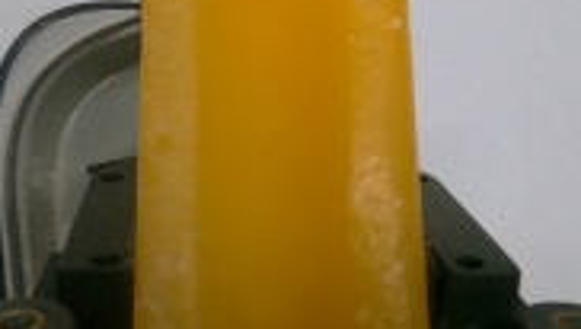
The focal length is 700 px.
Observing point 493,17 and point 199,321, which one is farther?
point 493,17

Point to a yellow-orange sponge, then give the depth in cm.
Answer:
(279, 170), 7.7 cm

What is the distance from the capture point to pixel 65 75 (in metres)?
0.151

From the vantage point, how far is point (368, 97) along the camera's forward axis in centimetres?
8.1

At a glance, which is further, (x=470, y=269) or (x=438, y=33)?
(x=438, y=33)

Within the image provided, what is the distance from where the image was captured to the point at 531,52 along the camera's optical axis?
21.6 cm

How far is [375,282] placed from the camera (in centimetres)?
7.5

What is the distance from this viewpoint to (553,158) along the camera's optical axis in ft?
0.686

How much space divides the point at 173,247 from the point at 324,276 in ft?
0.054

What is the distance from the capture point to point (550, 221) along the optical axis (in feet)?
0.670

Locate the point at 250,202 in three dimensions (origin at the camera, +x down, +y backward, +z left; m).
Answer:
(0.004, -0.076, 0.005)

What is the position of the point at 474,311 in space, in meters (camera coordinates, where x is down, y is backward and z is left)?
(0.017, -0.082, -0.021)

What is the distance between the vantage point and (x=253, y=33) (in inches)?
3.21

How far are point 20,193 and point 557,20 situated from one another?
0.534ft

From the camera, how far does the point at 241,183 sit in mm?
77

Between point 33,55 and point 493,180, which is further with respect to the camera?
point 493,180

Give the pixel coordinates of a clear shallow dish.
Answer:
(39, 122)
